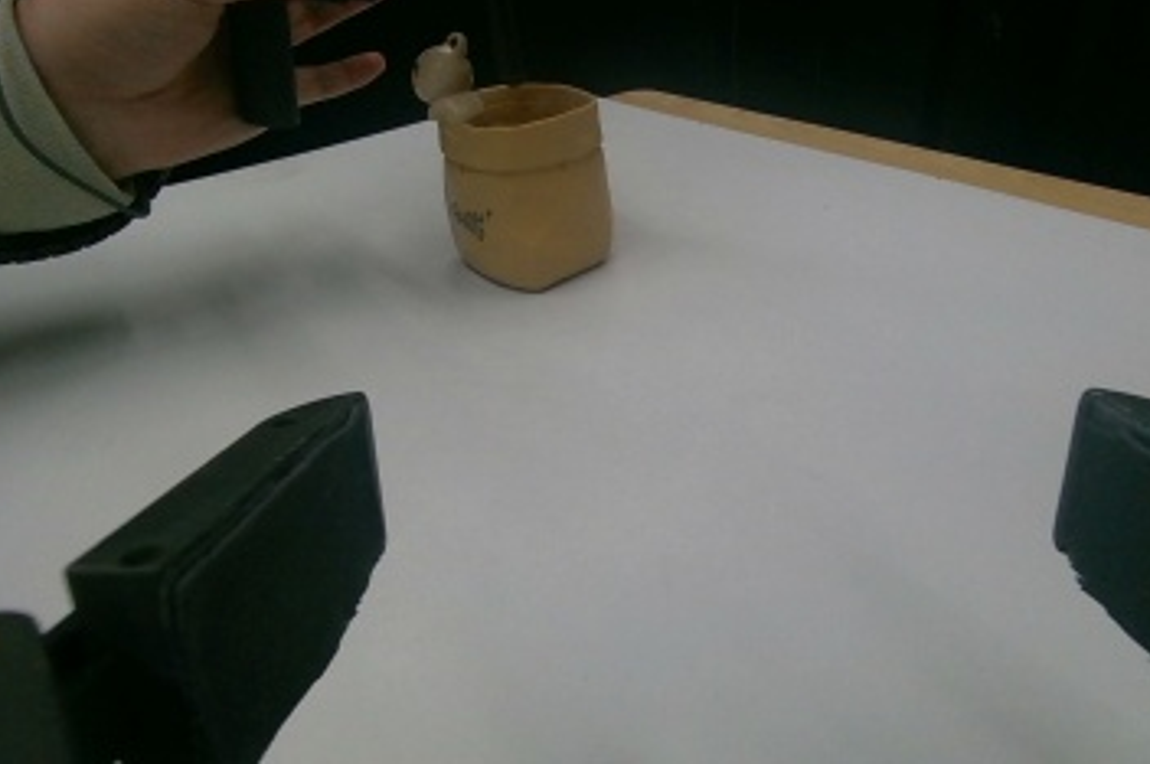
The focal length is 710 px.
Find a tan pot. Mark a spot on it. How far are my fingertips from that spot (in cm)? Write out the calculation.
Where the fingertips would meet: pixel (708, 426), depth ~ 11.2 cm
Tan pot: pixel (524, 155), depth ~ 29.7 cm
Ahead = object depth - fingertip depth = 29.7 - 11.2 = 18.5 cm
Right of the fingertips ~ -6.2 cm
Down from the fingertips ~ -10.0 cm
Distance = sqrt(ahead**2 + right**2 + down**2) = sqrt(18.5**2 + (-6.2)**2 + (-10.0)**2) = 21.9 cm
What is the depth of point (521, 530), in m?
0.21
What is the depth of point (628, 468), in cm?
22.9
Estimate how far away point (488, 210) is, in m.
0.31
